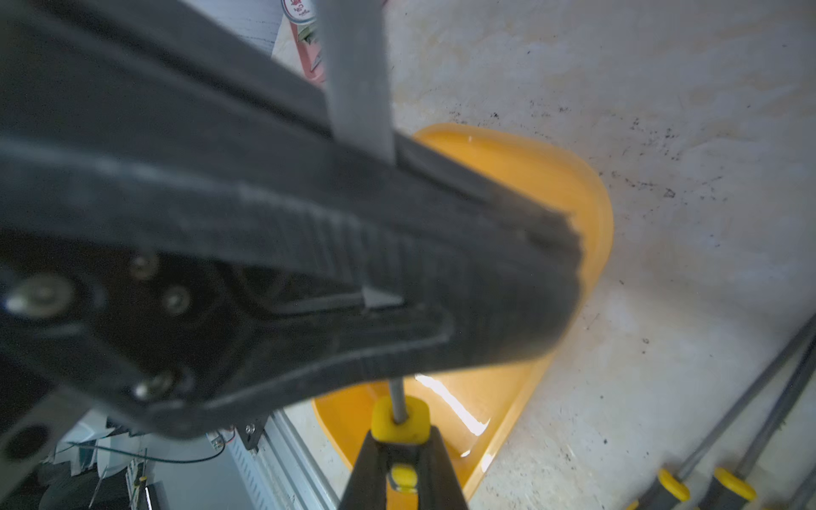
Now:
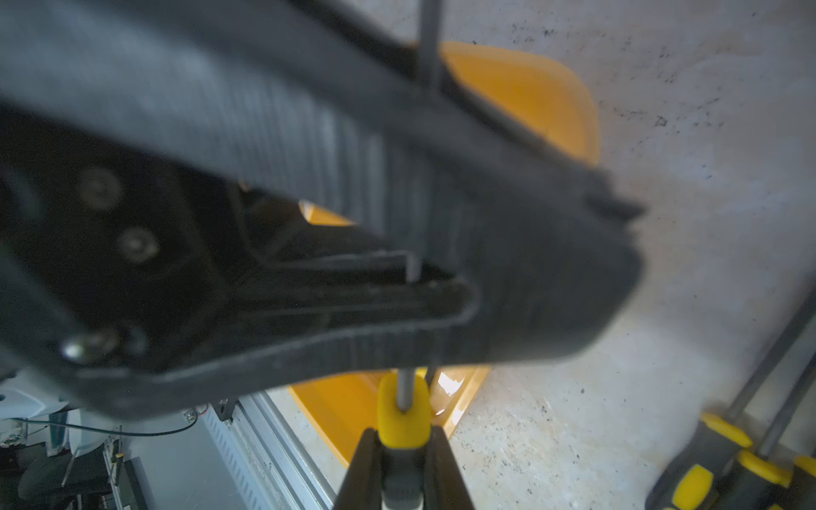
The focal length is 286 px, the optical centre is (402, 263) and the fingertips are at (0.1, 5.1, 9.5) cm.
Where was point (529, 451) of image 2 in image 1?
[554, 499]
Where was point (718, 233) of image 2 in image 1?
[729, 298]
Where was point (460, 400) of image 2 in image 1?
[489, 447]
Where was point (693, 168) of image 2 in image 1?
[702, 236]
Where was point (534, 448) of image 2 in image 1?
[558, 496]
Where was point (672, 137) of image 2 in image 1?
[681, 208]
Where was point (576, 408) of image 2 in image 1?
[600, 458]
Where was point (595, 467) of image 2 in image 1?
out of view
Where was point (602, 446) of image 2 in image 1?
[626, 497]
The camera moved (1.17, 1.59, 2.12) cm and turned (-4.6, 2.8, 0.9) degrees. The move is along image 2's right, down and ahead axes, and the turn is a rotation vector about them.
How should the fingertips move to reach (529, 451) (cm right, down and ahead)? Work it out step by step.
In image 1: (554, 499)
Lens distortion: small
Corrected for the turn = (554, 499) rotated by (4.6, -2.8, -0.9) degrees = (532, 456)
Disparity in y = 456 − 451 = 5 px, too small to triangulate
Estimated depth ≈ 18.5 cm
Right of the camera ≈ 8.2 cm
Down from the camera ≈ 11.3 cm
Offset = (right, down, depth) − fingertips = (8.2, 11.3, 18.5) − (0.1, 5.1, 9.5) = (8.1, 6.2, 9.0) cm
Between the fingers? no
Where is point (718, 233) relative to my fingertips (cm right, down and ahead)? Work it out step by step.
In image 1: (729, 298)
Lens distortion: small, but non-square pixels can throw off triangulation
Estimated depth ≈ 13.9 cm
Right of the camera = (x − centre x) × depth / focal length = (718 − 402) × 13.9 / 286 = 15.4 cm
Down from the camera = (y − centre y) × depth / focal length = (233 − 263) × 13.9 / 286 = -1.5 cm
Offset = (right, down, depth) − fingertips = (15.4, -1.5, 13.9) − (0.1, 5.1, 9.5) = (15.3, -6.6, 4.4) cm
Between the fingers? no
